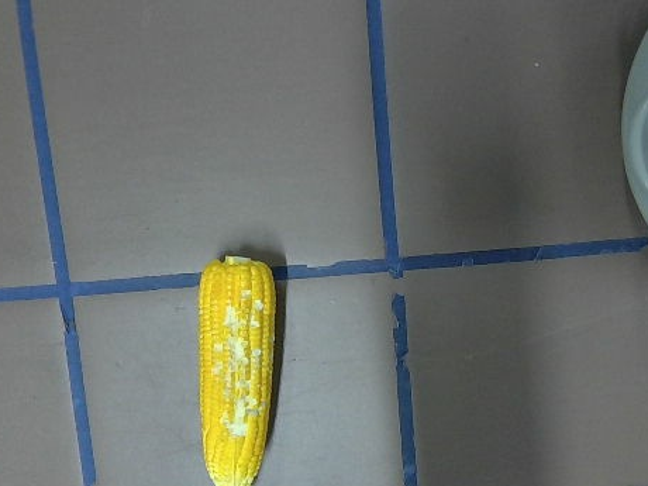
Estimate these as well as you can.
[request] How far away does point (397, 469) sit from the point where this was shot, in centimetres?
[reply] 47.9
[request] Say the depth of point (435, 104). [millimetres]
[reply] 455
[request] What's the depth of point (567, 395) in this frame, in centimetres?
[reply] 46.6
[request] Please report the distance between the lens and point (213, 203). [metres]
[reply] 0.471
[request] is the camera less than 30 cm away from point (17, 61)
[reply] no
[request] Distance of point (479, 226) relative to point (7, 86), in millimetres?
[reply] 343
